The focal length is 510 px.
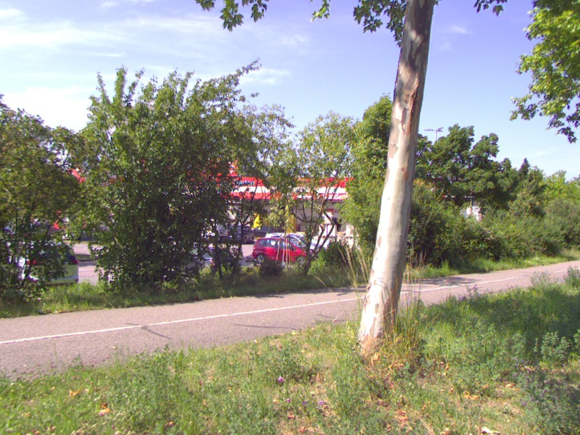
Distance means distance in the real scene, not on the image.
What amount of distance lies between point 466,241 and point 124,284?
17.4 metres

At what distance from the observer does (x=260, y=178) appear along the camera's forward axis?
13.4 meters

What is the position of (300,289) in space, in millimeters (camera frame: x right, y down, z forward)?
(239, 1702, 12663)

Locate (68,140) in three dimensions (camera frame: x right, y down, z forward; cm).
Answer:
(-454, -153, 1025)

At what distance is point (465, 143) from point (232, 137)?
89.0 feet

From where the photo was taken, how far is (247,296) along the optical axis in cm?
1125

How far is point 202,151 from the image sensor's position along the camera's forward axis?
488 inches

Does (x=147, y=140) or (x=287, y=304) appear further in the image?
(x=147, y=140)

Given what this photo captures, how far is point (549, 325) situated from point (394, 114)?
14.2 feet

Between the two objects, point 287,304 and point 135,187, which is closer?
point 287,304

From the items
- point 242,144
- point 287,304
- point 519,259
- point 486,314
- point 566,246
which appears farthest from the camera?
point 566,246

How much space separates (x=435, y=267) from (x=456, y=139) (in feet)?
65.5

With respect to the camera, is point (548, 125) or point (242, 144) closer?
point (242, 144)

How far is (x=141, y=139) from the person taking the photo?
402 inches

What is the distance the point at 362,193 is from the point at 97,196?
12.4 meters

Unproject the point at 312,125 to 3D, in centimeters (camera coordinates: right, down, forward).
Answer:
(69, -281, 1644)

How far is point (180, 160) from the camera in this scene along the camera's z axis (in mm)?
11571

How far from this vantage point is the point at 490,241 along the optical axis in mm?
24159

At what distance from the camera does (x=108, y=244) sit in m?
12.0

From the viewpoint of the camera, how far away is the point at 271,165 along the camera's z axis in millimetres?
15590

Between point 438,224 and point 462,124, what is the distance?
20.2 m

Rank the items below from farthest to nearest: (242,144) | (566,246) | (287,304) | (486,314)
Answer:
(566,246) → (242,144) → (287,304) → (486,314)

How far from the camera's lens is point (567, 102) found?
1879 cm
